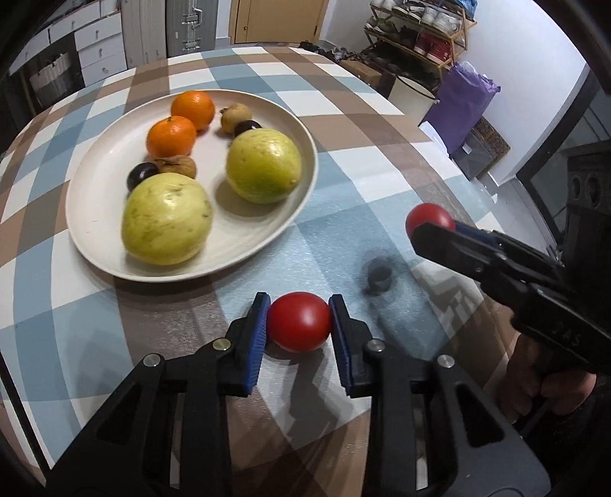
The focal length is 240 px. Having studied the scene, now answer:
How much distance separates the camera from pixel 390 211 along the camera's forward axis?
185 mm

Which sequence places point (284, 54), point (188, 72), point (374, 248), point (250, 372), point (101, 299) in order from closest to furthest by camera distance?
point (250, 372) → point (101, 299) → point (374, 248) → point (188, 72) → point (284, 54)

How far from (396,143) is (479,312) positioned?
0.206m

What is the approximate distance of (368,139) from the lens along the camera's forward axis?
0.767 ft

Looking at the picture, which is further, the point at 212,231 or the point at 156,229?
the point at 212,231

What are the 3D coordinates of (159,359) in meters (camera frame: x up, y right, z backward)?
(-0.043, -0.051, -0.066)

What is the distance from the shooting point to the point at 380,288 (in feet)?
0.485

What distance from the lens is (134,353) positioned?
0.096 meters

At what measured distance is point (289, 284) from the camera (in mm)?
138

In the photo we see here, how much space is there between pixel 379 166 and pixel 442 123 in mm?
1186

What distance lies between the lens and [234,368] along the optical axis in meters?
0.070

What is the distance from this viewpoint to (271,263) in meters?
0.142

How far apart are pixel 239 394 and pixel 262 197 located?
0.337 ft

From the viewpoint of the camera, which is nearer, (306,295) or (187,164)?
(306,295)

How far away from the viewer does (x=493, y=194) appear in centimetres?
106.2

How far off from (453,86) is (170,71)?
1254 mm

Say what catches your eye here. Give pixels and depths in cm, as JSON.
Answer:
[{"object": "plate", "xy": [238, 239], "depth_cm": 14.1}, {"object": "tomato", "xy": [299, 322], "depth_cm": 10.0}]

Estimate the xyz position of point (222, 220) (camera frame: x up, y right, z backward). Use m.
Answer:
(0.013, -0.049, -0.146)
